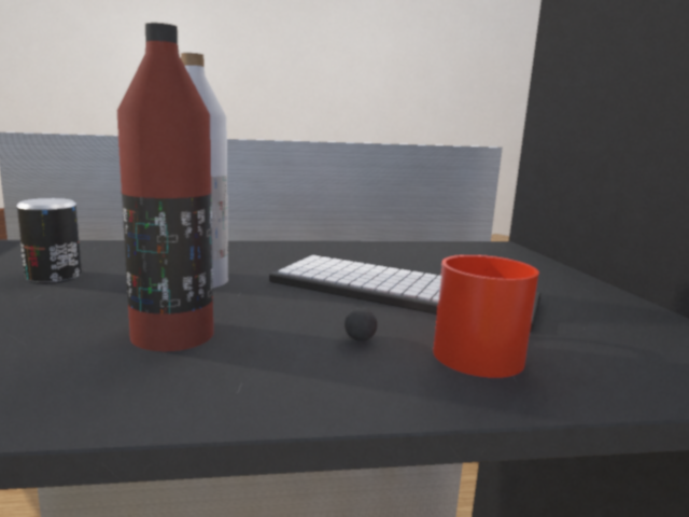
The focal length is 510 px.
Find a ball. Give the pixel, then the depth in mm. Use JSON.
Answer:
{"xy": [361, 324], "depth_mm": 537}

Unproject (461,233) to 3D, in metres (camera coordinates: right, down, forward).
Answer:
(0.274, -0.060, 1.225)

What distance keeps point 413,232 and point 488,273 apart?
0.650 metres

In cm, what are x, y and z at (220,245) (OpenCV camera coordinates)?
(-17.4, -1.9, 70.1)

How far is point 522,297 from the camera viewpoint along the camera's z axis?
18.86 inches

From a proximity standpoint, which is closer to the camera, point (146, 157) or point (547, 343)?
point (146, 157)

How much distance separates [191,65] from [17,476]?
0.507 m

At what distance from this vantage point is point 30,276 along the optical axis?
674 mm

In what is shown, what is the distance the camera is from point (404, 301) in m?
0.663

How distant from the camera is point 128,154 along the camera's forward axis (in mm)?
458

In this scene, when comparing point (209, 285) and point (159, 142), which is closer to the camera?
point (159, 142)

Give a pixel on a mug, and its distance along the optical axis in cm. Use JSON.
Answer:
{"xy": [484, 315], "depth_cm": 47.9}

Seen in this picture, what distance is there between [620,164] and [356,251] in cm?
44.4

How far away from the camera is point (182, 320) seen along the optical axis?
0.500m

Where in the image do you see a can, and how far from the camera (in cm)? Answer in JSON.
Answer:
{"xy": [50, 240], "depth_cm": 66.4}

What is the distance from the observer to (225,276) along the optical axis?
2.379 feet

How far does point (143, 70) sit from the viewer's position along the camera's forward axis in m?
0.455

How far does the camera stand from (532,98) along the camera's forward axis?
3.405 feet

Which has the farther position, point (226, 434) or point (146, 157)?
point (146, 157)

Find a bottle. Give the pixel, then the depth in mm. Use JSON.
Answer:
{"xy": [166, 199], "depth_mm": 465}

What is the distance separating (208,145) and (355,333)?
0.244 m
